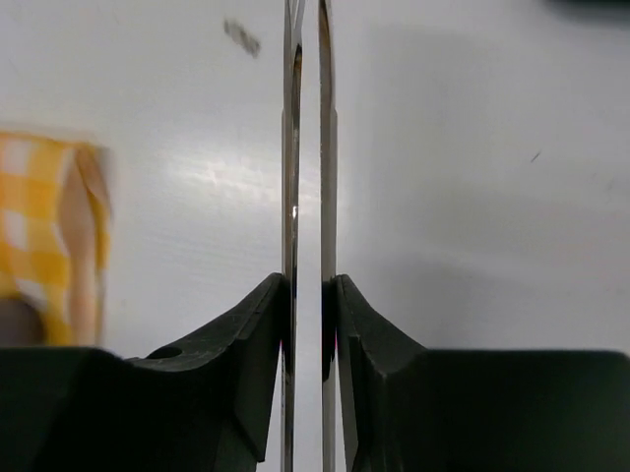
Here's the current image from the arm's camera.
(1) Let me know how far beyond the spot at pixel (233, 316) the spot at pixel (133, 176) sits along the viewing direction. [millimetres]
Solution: 177 mm
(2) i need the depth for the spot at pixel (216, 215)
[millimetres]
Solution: 269 mm
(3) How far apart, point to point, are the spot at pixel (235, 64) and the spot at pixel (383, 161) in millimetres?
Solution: 120 mm
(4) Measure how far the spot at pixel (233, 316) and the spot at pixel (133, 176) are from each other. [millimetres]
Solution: 219 mm
